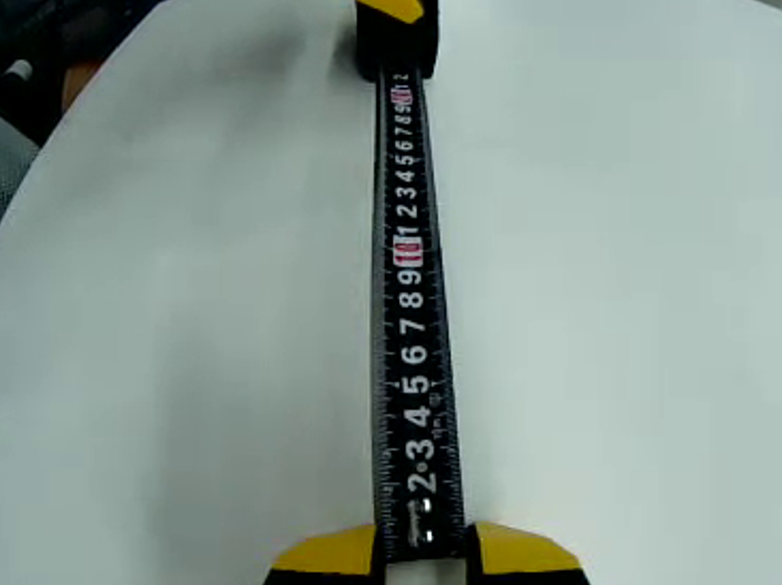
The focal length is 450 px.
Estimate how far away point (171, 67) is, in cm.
26.4
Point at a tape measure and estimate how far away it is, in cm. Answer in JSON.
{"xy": [417, 481], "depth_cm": 11.6}
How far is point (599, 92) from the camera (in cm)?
22.9
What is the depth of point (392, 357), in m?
0.134
